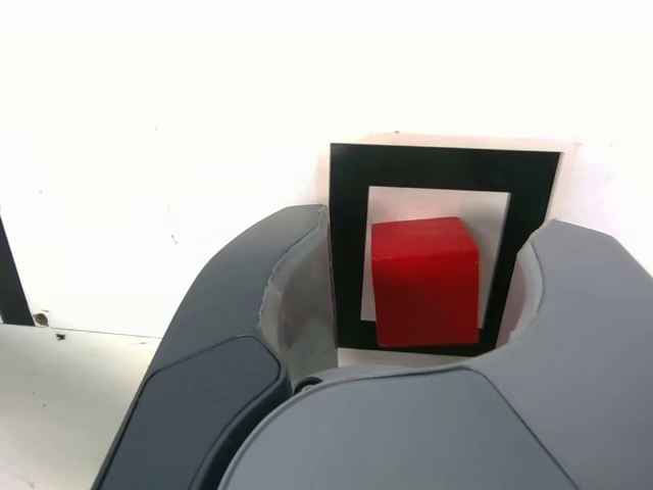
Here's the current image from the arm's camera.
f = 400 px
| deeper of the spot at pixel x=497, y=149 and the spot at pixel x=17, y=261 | The spot at pixel x=17, y=261. |
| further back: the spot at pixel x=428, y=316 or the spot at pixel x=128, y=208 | The spot at pixel x=128, y=208. |
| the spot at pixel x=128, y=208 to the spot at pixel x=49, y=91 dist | 0.060 meters. |
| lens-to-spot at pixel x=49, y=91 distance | 0.176 meters. |
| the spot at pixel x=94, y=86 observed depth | 0.173 meters. |
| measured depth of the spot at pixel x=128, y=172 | 0.186 meters. |
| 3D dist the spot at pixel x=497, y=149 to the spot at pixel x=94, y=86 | 0.176 meters. |
